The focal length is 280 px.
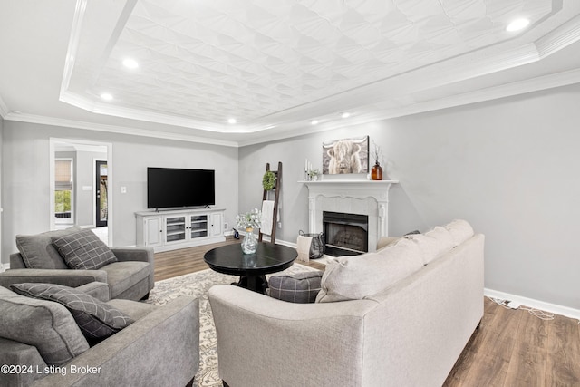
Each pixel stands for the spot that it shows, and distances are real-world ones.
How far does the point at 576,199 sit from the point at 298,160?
3.89 m

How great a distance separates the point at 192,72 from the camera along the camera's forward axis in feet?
9.81

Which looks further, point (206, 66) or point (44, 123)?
point (44, 123)

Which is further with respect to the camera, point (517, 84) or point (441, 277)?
point (517, 84)

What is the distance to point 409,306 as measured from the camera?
49.6 inches

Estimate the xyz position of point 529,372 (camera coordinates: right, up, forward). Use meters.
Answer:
(1.65, -1.24, 1.91)

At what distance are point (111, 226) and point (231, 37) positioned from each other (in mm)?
4371

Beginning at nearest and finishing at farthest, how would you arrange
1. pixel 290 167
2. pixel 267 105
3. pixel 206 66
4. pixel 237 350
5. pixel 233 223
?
pixel 237 350, pixel 206 66, pixel 267 105, pixel 290 167, pixel 233 223

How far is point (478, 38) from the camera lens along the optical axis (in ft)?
7.63

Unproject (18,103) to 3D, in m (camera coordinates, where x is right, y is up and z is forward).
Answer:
(-3.57, 1.18, 3.65)

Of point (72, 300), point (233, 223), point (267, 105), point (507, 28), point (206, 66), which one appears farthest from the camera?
point (233, 223)

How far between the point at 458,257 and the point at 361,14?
1.81 metres

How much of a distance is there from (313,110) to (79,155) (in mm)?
7247

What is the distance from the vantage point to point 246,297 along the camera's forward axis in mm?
1456

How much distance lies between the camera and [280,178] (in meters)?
5.84

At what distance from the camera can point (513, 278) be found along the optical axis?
3.07m

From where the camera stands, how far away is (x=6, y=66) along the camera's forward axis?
2.52m

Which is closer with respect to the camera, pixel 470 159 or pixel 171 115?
pixel 470 159

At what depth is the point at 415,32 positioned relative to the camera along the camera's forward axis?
7.29 feet

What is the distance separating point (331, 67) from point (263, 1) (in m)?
1.17

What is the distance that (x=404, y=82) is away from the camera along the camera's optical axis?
3.21 metres

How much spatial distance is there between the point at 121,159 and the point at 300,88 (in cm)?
376

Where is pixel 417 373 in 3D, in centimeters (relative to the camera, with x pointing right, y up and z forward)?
(63, -89, 137)
